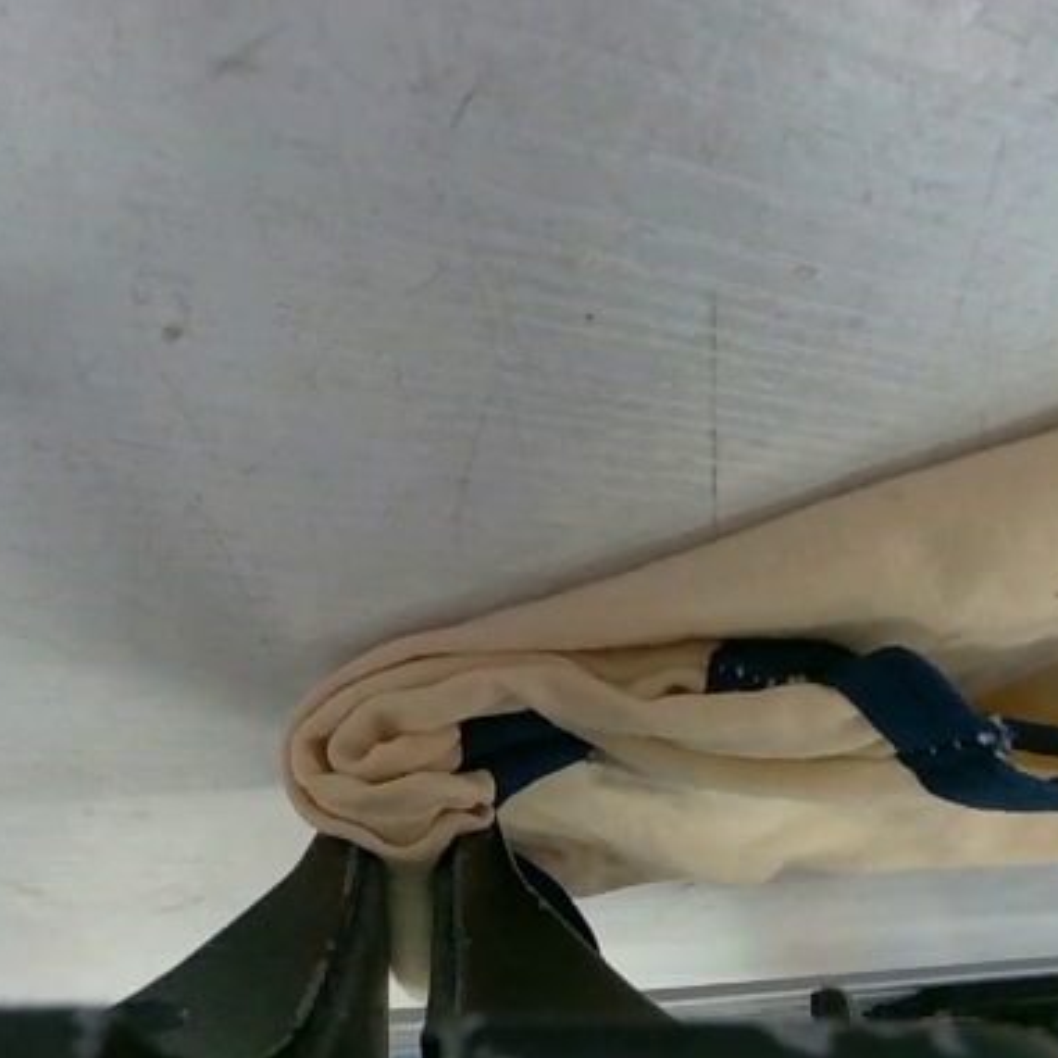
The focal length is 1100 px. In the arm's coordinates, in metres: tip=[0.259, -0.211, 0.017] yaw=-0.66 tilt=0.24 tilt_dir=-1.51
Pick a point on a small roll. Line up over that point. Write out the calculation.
Small roll: pixel (390, 759)
Where the gripper would land: (423, 751)
Offset right in the image ≈ -0.004 m
Offset up in the image ≈ 0.023 m
Image right, in the arm's axes = (cos(yaw), sin(yaw)) = (cos(-0.66), sin(-0.66)) = (0.790, -0.613)
Image up, in the arm's axes = (-sin(yaw), cos(yaw)) = (0.613, 0.790)
Move = offset right × image right + offset up × image up = -0.004 × (0.790, -0.613) + 0.023 × (0.613, 0.790) = (0.011, 0.021) m
New position = tip + move = (0.259, -0.211) + (0.011, 0.021) = (0.270, -0.190) m
Length of the move = √(0.011² + 0.021²) = 0.024 m
Already lined up (within 0.02 m)? 0.024 ≥ 0.02, so no
